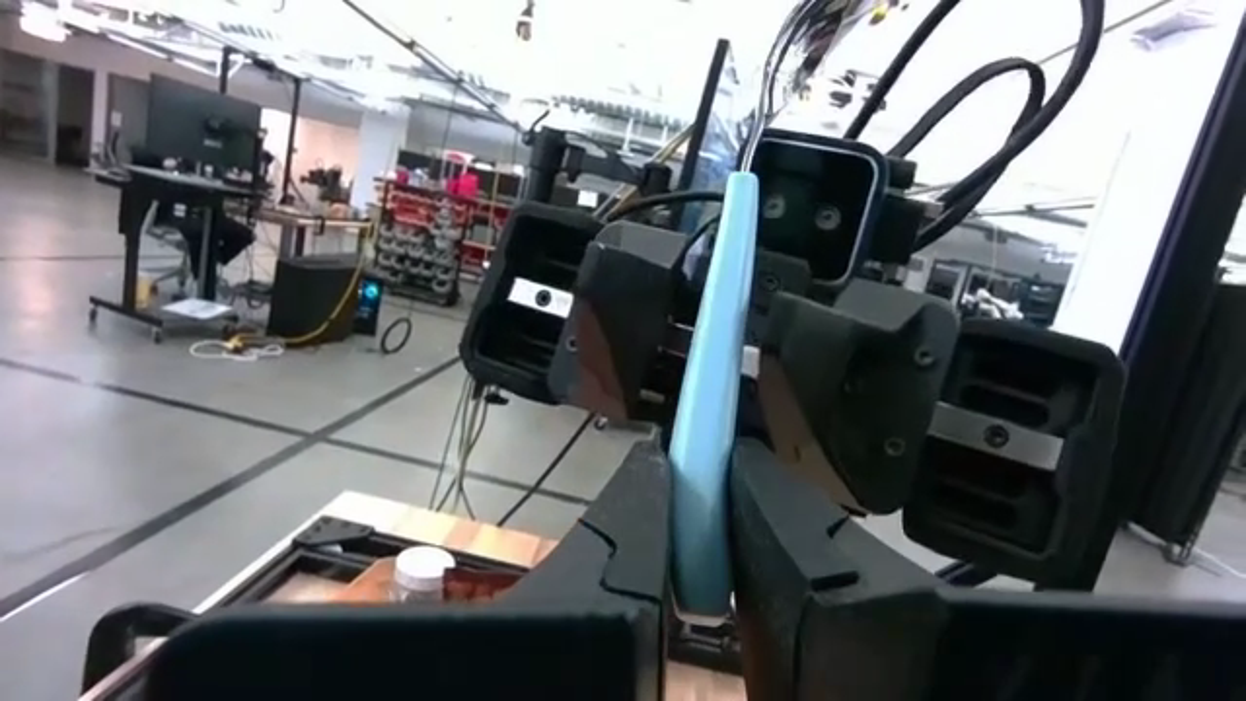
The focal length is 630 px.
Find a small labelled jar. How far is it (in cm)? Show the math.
Location: (421, 563)
Edge pixels: (394, 570), (443, 580)
Size in the image = √((443 − 394)² + (580 − 570)²) = 50 px
Physical size ≈ 4.0 cm
Depth = focal length × physical size ÷ size in the image = 630 × 4.0 ÷ 50 = 50.4 cm
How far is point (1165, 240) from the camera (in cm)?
52.9
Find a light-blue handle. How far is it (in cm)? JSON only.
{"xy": [703, 437], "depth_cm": 9.9}
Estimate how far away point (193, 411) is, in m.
3.056
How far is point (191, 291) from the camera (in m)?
4.314
